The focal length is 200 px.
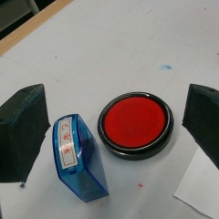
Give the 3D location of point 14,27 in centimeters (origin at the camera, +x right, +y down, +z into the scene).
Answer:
(-74.1, -63.5, 151.8)

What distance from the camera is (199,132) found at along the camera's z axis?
0.331ft

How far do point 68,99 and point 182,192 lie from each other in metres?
0.154

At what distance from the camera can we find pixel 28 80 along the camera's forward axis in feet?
0.905

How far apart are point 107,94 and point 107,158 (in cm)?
7.8

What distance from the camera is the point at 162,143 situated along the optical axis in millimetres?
165

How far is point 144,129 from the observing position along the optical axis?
17.5 centimetres

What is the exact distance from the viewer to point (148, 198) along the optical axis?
0.496 ft

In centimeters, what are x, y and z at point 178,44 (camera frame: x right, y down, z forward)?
(8.7, -8.3, 25.3)

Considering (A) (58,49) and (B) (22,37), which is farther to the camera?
(B) (22,37)

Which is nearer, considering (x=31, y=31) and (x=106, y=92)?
(x=106, y=92)

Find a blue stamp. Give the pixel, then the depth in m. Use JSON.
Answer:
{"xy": [79, 157], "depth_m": 0.123}

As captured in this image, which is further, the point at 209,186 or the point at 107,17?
the point at 107,17

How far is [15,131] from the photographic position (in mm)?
75

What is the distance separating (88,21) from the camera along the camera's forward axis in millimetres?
341

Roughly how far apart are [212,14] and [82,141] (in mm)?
265

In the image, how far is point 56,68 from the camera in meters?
0.279

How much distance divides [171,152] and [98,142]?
0.220 ft
